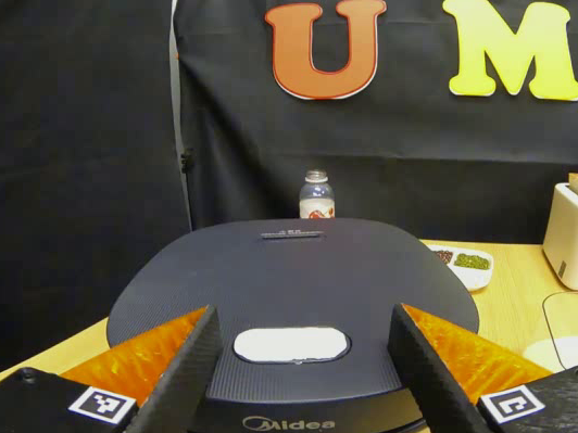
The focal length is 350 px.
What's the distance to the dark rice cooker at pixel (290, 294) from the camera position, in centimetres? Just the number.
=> 21
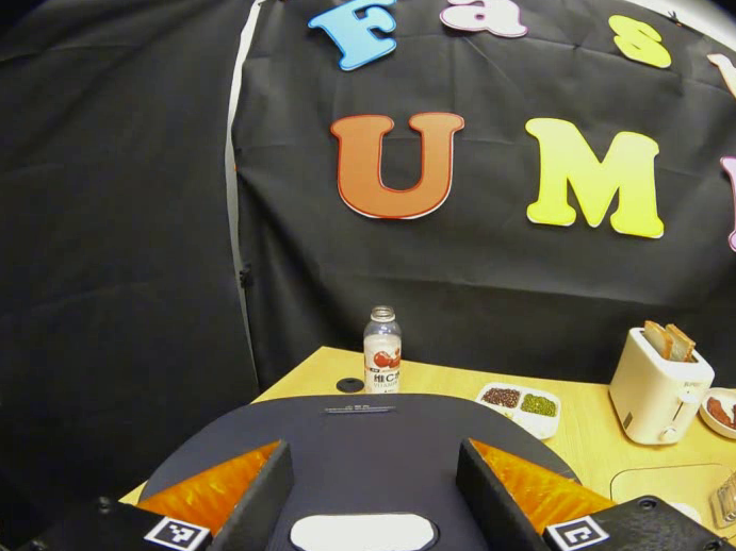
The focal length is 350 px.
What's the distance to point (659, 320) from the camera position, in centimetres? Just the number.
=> 58
